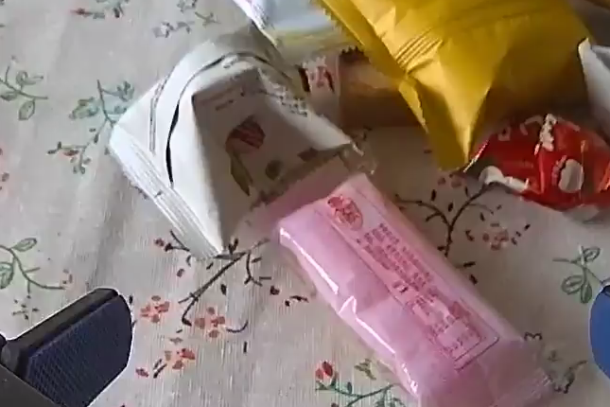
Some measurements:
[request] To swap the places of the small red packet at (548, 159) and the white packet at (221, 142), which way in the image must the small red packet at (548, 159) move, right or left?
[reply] left
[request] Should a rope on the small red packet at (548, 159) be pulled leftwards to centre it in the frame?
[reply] yes
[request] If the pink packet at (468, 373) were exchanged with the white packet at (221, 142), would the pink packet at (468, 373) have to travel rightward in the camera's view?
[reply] no
